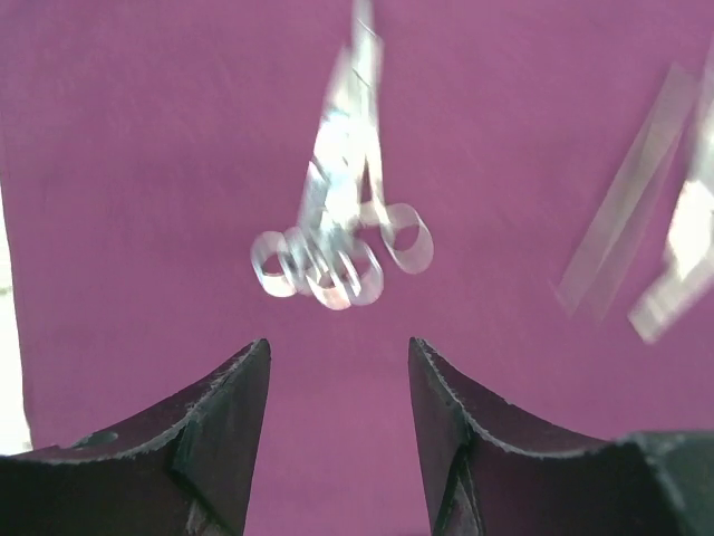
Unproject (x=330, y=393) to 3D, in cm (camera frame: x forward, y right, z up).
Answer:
(26.6, -2.0, -7.4)

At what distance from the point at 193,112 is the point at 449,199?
0.145m

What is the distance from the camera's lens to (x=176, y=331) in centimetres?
26.1

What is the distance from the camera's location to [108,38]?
225 millimetres

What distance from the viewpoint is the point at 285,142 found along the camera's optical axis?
0.233m

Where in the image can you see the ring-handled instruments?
(340,240)

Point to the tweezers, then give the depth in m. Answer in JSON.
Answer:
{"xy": [636, 240], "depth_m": 0.235}

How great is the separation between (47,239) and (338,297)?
17.4cm

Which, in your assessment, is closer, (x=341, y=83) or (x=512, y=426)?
(x=512, y=426)

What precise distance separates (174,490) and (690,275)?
0.890 feet

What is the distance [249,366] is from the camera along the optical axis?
0.115 meters

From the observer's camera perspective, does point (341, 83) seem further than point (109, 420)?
No

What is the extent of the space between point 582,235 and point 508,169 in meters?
0.055

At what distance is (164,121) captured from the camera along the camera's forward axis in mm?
234

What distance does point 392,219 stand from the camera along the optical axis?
0.240 meters

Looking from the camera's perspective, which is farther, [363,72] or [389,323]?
[389,323]

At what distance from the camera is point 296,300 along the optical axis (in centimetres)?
25.3

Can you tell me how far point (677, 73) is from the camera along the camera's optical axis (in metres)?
0.216

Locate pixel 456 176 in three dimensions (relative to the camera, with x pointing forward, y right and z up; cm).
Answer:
(23.3, 5.0, 5.1)
